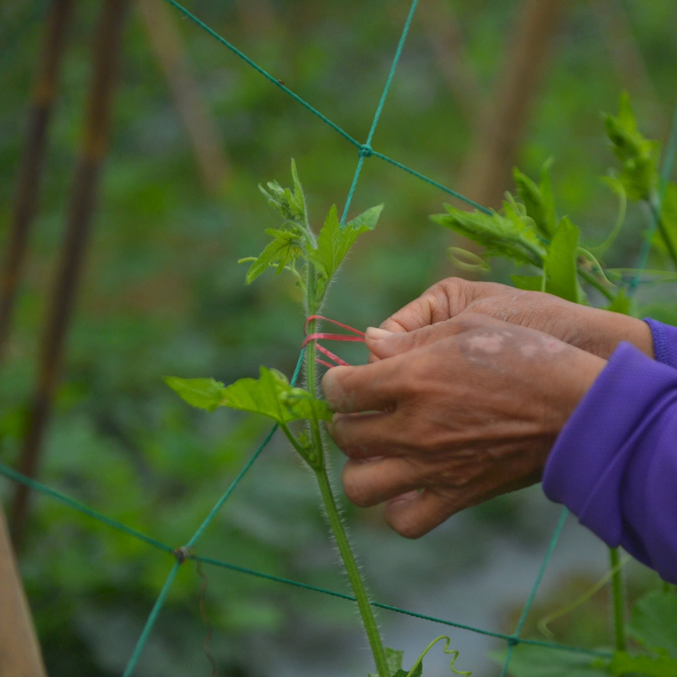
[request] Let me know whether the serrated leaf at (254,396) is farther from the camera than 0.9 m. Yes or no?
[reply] No
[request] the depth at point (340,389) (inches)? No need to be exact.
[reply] About 20 in
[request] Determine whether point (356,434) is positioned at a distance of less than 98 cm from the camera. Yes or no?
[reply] Yes
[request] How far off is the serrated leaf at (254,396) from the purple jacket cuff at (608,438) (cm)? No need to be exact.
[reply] About 16 cm
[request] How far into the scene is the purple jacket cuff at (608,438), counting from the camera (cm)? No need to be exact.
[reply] About 48 cm
